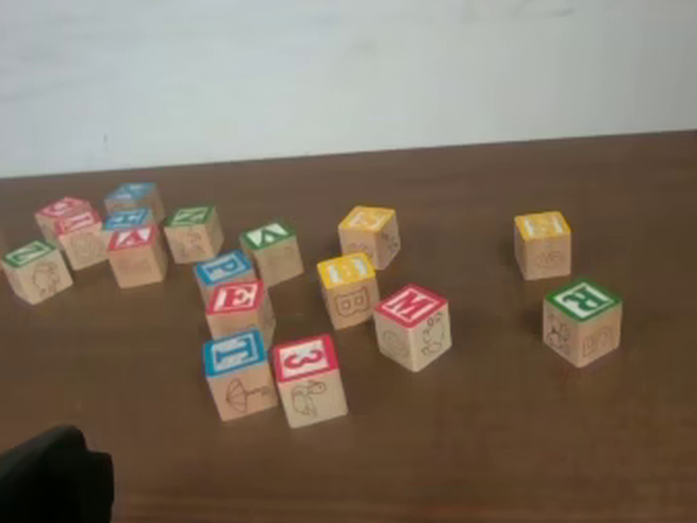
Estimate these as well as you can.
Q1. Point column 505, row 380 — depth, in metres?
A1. It's roughly 0.348 m from the lens.

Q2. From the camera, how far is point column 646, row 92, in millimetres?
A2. I'd say 561 mm.

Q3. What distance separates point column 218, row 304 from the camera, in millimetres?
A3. It's 395 mm away.

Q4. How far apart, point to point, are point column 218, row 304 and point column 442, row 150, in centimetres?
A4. It's about 29.6 cm.

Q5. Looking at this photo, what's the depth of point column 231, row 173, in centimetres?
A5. That's 63.6 cm.

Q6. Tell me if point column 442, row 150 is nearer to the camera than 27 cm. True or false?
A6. False.

